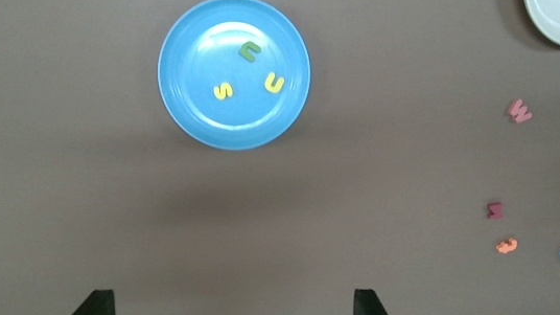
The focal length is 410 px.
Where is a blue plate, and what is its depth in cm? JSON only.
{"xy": [233, 62], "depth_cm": 54.0}
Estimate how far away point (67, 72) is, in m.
0.53
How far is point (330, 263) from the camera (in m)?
0.63
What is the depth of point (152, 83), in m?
0.54
